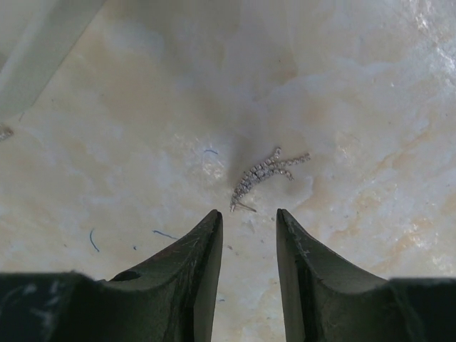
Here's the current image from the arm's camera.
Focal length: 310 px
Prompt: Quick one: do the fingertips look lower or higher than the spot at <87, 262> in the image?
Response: Higher.

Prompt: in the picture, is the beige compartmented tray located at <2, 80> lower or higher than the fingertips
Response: Higher.

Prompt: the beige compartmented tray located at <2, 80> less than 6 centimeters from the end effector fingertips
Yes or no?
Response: No.

